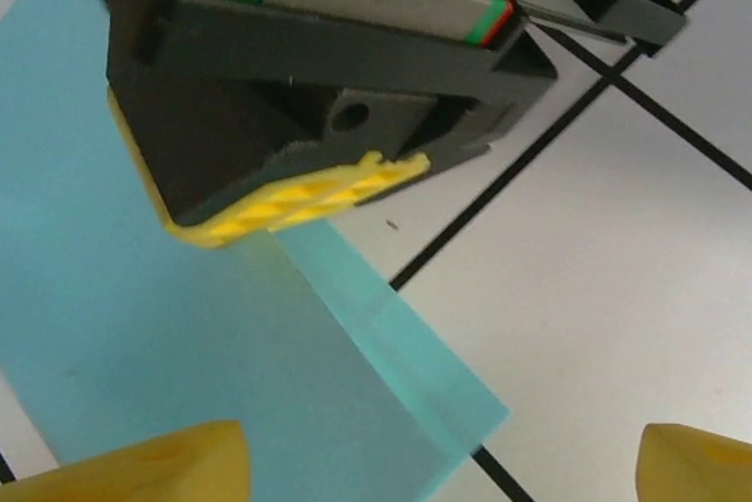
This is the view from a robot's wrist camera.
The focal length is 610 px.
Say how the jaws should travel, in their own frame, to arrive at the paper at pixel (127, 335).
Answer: 89 millimetres to the left / 31 millimetres down / 72 millimetres forward
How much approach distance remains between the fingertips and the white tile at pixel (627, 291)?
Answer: about 64 millimetres
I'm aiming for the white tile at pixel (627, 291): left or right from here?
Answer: right
